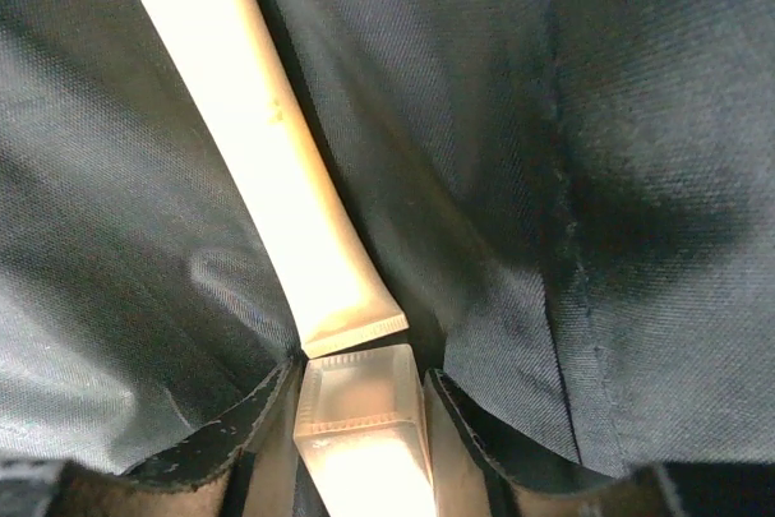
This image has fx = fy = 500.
* **fingertip-to-pale tube at pixel (x=278, y=166) distance (metres):** 0.066
